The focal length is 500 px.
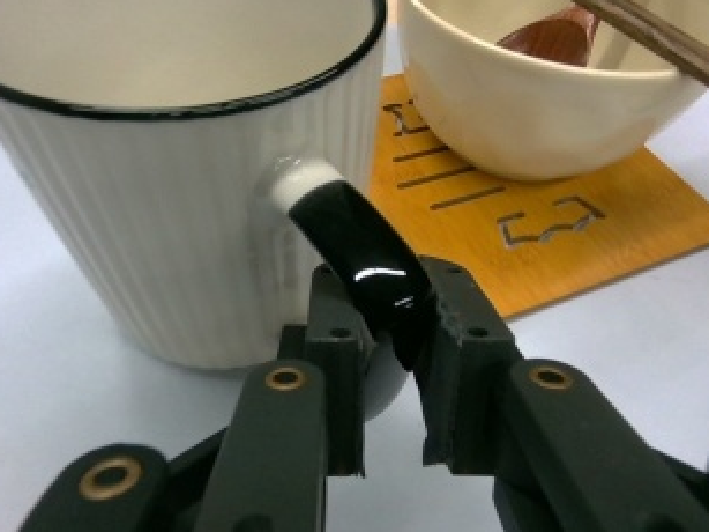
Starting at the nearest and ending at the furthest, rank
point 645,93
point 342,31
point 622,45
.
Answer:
point 342,31 < point 645,93 < point 622,45

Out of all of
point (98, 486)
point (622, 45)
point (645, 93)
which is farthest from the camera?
point (622, 45)

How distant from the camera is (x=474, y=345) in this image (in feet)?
0.231

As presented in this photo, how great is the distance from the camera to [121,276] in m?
0.103

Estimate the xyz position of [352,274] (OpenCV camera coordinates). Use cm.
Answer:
(0.0, 0.1, 7.3)

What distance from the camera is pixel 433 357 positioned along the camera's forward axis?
79mm

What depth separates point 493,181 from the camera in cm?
20.7

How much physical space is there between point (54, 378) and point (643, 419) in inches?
7.06

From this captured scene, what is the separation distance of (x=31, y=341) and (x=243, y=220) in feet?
0.363

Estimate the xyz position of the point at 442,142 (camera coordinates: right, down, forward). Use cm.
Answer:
(3.5, -5.0, 20.3)

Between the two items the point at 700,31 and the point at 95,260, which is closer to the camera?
the point at 95,260

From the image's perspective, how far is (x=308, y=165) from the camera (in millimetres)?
85

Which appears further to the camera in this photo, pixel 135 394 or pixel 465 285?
pixel 135 394

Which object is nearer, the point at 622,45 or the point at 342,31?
the point at 342,31

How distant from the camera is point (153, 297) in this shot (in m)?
0.106

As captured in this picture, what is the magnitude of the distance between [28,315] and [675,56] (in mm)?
213

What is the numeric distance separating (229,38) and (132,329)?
3.26 inches

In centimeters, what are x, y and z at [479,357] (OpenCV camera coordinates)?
(1.8, 1.3, 7.1)

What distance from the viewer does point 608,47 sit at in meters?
0.223

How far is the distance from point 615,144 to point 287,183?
13.3cm

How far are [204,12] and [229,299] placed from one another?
7.7 cm

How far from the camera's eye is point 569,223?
19.6 cm

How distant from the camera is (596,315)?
0.175 m
